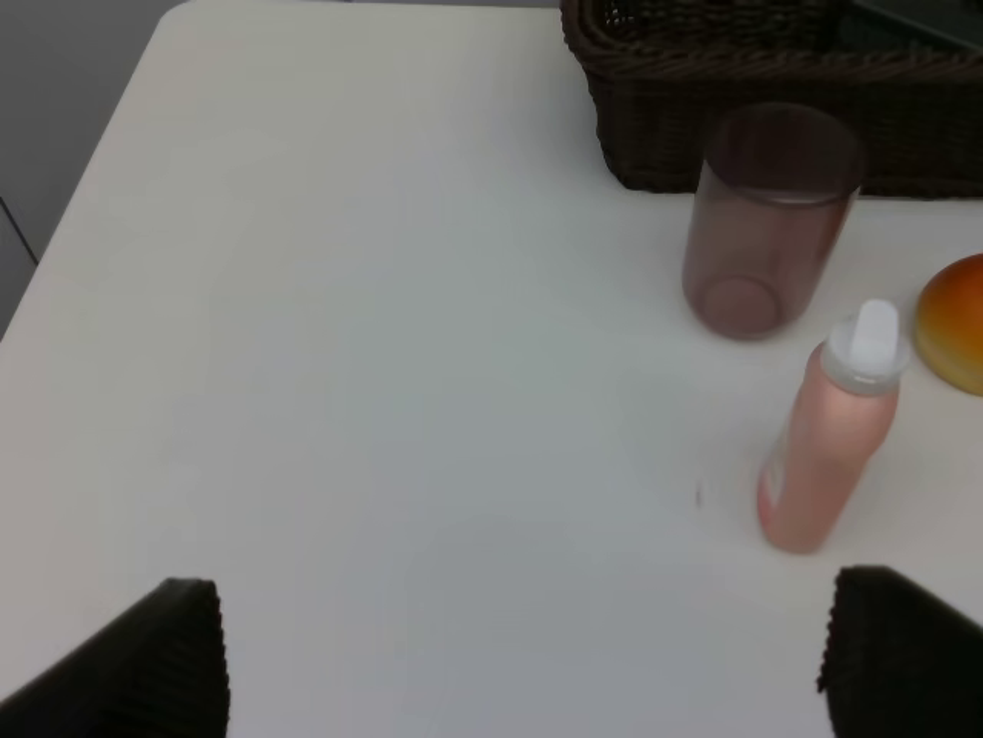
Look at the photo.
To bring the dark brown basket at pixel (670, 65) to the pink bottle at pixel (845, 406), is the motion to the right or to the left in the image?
right

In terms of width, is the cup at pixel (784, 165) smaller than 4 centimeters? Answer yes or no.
no

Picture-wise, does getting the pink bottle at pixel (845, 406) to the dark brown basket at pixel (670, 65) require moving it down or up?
up

